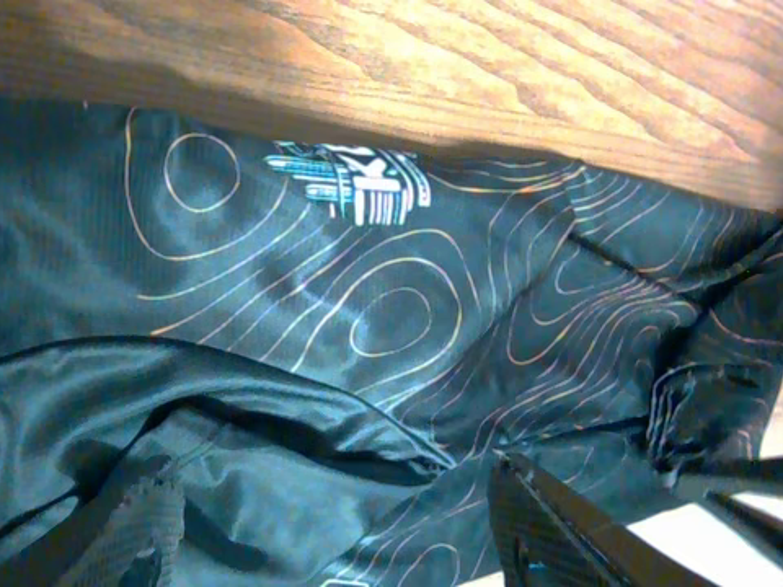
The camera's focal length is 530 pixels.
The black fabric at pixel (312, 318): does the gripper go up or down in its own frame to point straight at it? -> Down.
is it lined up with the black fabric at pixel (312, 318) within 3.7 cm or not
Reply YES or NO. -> YES.
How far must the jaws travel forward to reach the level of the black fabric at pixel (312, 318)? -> 10.6 cm.
